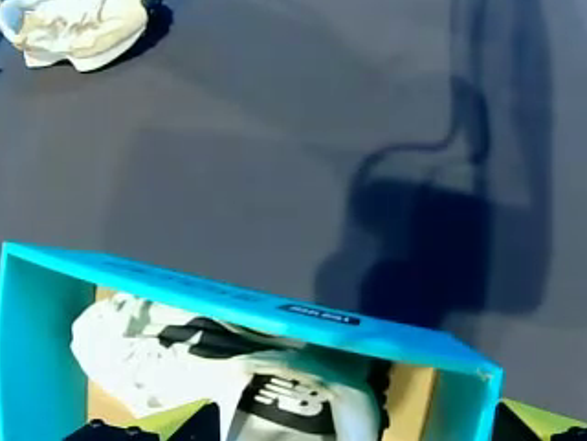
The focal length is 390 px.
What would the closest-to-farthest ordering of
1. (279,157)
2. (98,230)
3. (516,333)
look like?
(516,333), (279,157), (98,230)

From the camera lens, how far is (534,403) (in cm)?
27.9

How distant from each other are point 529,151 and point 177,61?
394 mm

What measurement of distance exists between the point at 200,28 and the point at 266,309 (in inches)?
14.03

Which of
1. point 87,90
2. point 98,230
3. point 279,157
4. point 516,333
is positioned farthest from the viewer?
point 87,90

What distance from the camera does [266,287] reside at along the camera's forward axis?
1.143 ft

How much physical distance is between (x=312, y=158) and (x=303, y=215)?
2.15 inches

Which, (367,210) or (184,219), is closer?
(367,210)

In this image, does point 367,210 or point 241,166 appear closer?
point 367,210

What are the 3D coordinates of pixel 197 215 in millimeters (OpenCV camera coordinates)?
(-95, -6, 375)

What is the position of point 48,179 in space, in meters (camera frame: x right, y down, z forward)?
(-0.322, -0.061, 0.433)

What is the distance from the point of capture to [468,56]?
13.76 inches

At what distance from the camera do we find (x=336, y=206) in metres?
0.349

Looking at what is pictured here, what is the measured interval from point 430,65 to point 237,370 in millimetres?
331

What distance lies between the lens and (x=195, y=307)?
0.683 ft

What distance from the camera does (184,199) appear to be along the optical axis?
38.1cm

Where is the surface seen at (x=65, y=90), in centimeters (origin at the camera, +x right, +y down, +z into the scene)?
(-32.5, -18.5, 45.6)

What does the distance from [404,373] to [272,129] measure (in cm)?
25.9

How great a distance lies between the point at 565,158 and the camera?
1.023 ft

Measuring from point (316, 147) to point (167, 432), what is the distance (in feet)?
1.018

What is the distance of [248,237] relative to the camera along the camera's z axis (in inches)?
14.18

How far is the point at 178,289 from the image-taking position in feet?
0.783

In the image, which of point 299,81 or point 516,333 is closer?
point 516,333
